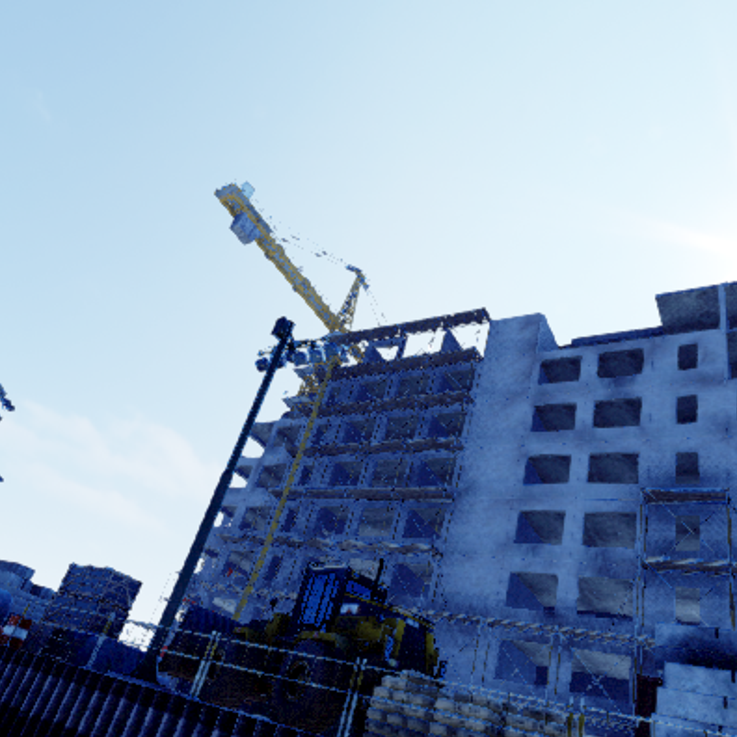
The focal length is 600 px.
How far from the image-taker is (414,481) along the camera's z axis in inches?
1680

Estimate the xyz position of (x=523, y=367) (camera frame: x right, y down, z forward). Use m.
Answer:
(11.44, 0.13, 44.11)

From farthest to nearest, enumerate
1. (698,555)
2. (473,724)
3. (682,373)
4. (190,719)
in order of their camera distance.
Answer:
1. (682,373)
2. (698,555)
3. (190,719)
4. (473,724)

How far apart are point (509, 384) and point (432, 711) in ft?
118

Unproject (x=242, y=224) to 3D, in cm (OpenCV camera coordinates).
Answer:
(-1367, -1530, 6650)

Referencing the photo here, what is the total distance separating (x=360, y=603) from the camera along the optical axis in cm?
1473

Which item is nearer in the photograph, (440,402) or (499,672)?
(499,672)

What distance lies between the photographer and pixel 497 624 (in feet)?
107

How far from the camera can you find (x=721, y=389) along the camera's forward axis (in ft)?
116

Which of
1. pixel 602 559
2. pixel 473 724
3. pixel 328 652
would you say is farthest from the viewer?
pixel 602 559

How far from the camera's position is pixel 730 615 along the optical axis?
2639 centimetres

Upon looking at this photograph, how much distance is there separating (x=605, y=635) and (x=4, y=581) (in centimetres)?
2824

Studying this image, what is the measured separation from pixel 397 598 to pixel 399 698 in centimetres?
2823

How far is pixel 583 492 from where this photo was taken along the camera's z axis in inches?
1402

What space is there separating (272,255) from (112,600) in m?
58.2

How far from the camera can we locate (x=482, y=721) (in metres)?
9.52

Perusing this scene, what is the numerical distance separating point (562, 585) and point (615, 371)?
17397 mm

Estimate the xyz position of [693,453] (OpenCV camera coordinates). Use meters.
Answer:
(18.65, 5.00, 33.90)

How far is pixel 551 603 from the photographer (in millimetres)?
39448

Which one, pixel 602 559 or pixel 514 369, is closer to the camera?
pixel 602 559

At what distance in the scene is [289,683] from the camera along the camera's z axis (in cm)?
1331

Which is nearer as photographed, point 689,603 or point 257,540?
point 689,603

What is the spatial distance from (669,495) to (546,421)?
40.3 feet
